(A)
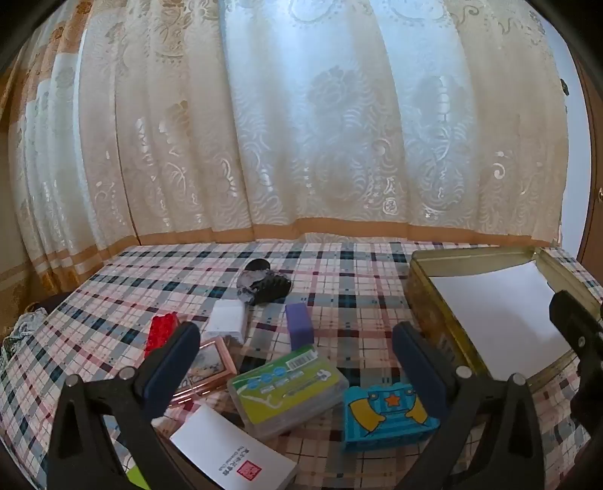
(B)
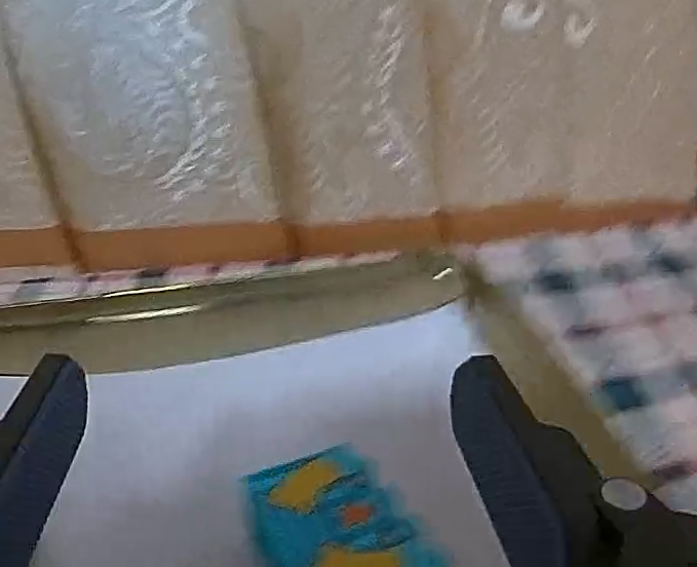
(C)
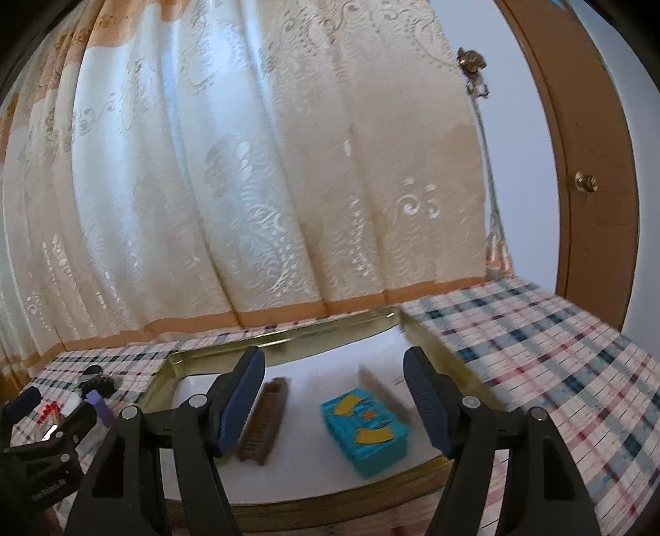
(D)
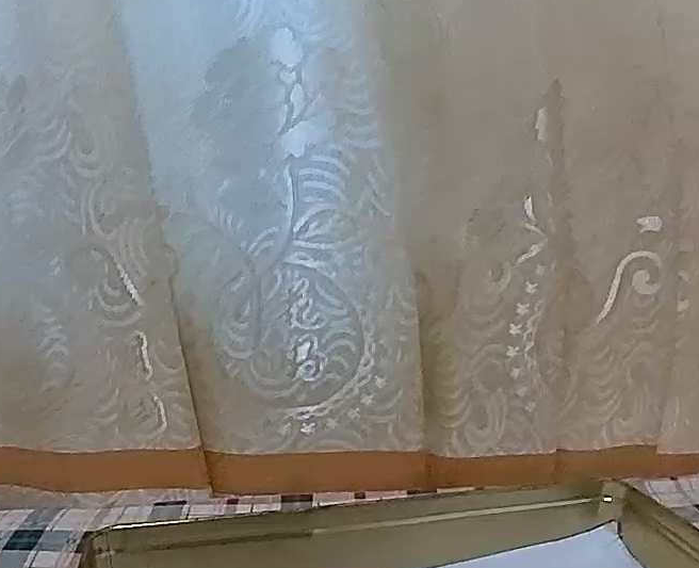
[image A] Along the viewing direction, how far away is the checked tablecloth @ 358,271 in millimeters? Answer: 315
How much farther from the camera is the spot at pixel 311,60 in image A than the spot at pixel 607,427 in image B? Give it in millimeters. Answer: 90
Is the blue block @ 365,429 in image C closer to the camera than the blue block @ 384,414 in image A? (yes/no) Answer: no
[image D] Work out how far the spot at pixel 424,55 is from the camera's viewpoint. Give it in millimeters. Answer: 409
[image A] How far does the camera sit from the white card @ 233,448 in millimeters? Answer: 99
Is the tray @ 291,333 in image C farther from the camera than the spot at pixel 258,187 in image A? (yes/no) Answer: no
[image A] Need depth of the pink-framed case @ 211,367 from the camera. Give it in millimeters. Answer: 160
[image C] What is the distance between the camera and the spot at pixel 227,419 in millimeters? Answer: 66
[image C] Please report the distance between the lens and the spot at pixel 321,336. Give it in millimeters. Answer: 291
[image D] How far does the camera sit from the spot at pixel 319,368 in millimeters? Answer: 412
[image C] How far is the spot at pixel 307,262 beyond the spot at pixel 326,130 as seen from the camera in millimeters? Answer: 66
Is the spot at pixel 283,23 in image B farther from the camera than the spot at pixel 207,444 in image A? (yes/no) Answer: yes
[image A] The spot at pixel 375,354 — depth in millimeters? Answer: 189
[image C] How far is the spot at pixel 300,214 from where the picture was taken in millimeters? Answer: 354
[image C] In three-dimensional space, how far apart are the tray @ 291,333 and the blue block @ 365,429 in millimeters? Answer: 157
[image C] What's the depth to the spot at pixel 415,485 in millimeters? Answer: 105
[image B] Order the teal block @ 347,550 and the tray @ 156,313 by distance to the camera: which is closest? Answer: teal block
